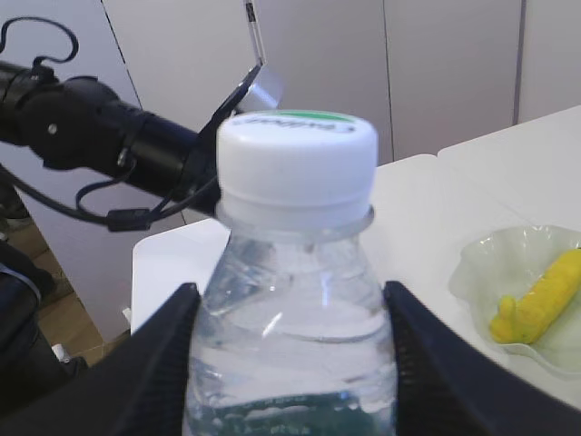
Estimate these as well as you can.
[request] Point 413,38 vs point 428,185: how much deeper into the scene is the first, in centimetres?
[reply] Roughly 62.2 centimeters.
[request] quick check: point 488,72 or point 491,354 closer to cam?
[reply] Going with point 491,354.
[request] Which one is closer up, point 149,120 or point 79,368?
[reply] Should be point 149,120.
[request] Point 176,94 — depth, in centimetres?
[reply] Depth: 137.4 centimeters.
